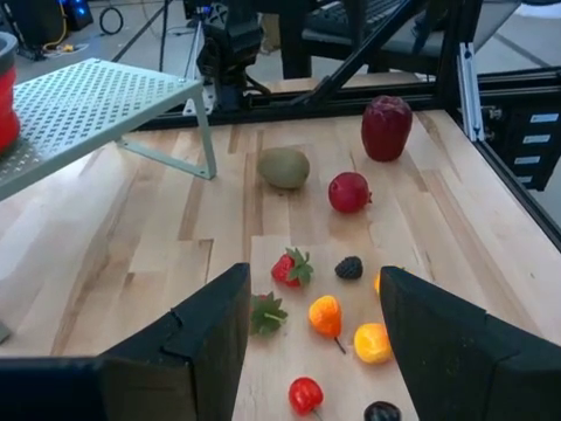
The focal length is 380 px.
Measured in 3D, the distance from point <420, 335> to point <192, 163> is 51 cm.
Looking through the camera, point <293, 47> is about 87 cm away.
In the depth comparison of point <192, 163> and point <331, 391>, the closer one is point <331, 391>.
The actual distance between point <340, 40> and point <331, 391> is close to 70 cm.
